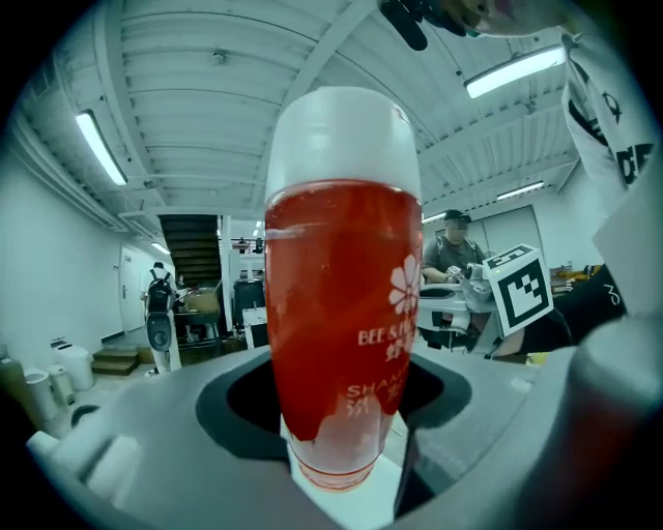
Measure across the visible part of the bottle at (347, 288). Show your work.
Physical size ≈ 6.5 cm
Opposite edges: (265, 288), (419, 288)
Size in the image = 419 - 265 = 154 px
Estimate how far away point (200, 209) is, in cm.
221.8
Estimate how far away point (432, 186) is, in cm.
279.9
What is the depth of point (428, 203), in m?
3.531
